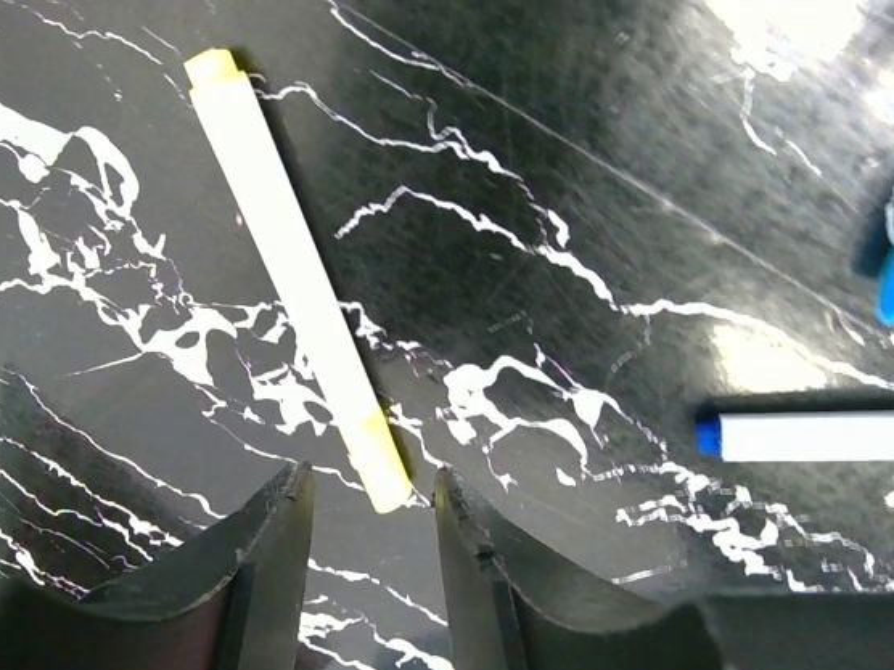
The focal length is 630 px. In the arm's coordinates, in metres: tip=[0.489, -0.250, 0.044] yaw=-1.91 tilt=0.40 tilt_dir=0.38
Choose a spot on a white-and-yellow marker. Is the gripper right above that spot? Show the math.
White-and-yellow marker: at (224, 97)
Spot straight below the gripper: (403, 408)
Error right in the picture ≈ -0.040 m
Error up in the picture ≈ 0.077 m
Picture right, in the arm's axes = (cos(yaw), sin(yaw)) = (cos(-1.91), sin(-1.91)) = (-0.333, -0.943)
Picture up, in the arm's axes = (-sin(yaw), cos(yaw)) = (0.943, -0.333)
Move = error right × picture right + error up × picture up = -0.040 × (-0.333, -0.943) + 0.077 × (0.943, -0.333) = (0.086, 0.012) m
Target = tip + move = (0.489, -0.250) + (0.086, 0.012) = (0.575, -0.238) m
Distance to move = √(0.086² + 0.012²) = 0.087 m
Lined up (within 0.02 m)? 0.087 ≥ 0.02, so no
